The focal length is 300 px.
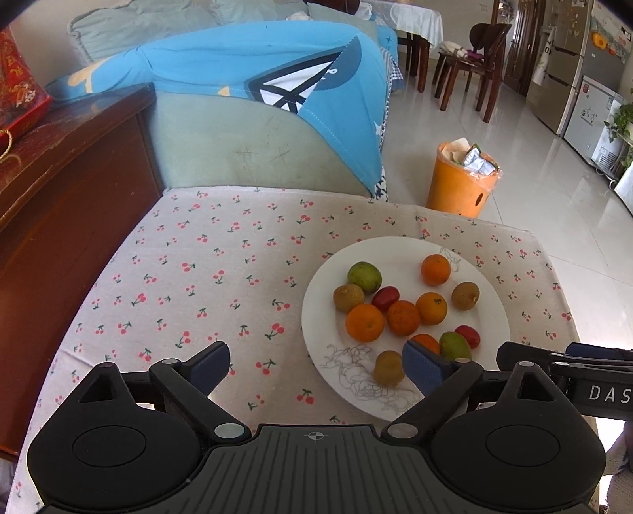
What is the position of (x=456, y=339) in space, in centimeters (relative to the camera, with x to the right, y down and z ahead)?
(11.9, 5.6, 22.9)

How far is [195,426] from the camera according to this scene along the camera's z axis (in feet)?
0.207

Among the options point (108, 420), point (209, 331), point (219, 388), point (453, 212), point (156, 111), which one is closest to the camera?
point (108, 420)

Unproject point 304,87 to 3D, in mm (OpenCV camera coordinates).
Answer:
(-15, -206, 281)

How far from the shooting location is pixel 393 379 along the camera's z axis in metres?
0.217

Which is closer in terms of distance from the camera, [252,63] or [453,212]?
[252,63]

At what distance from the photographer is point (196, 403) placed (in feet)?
0.232

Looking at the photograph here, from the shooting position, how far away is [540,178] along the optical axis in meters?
1.241

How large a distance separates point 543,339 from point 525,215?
993mm

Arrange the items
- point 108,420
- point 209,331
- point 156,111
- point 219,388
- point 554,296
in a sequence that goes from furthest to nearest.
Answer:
point 156,111 > point 554,296 > point 209,331 > point 219,388 > point 108,420

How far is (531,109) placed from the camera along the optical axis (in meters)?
2.343

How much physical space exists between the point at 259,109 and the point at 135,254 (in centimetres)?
23.2

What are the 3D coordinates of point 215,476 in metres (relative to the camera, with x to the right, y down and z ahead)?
(-0.019, 0.038, 0.043)

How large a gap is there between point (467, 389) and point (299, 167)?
344 millimetres

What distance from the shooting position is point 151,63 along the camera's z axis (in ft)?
0.881

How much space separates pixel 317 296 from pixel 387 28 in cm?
191.4

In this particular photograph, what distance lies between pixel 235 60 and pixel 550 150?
243.4cm

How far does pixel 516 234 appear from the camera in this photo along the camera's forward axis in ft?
1.202

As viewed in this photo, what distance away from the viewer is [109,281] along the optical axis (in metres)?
0.284

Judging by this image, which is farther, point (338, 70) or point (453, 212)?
point (453, 212)

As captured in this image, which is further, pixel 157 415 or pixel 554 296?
pixel 554 296

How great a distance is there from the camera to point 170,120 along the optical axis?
13.07 inches

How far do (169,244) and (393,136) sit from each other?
1315 millimetres
